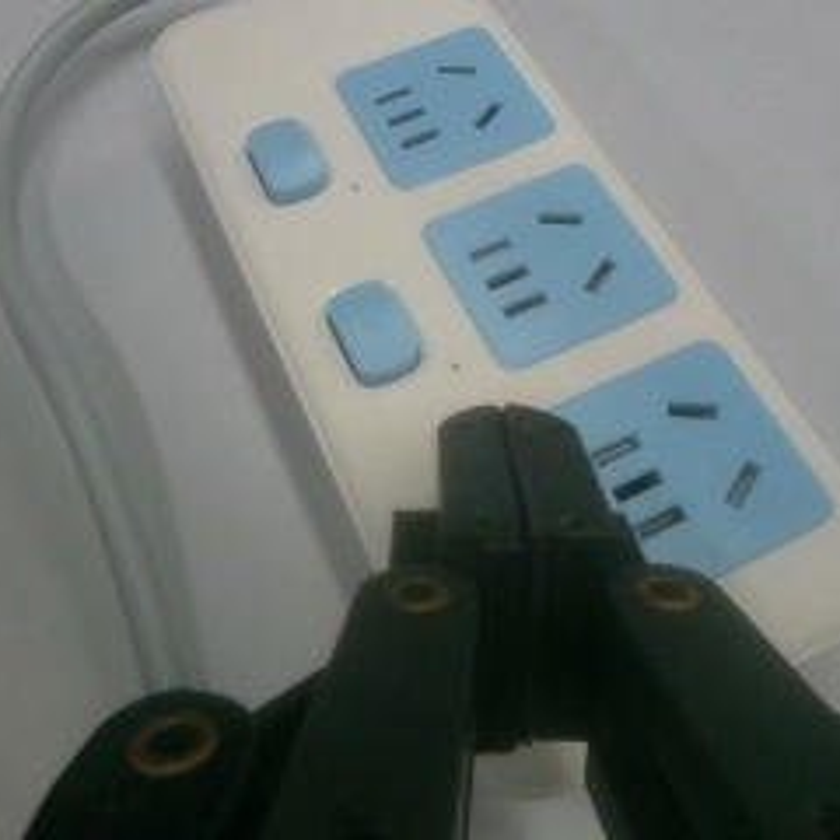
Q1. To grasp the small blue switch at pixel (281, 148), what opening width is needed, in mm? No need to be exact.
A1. 12 mm.

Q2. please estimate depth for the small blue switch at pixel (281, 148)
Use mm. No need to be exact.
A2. 142 mm.

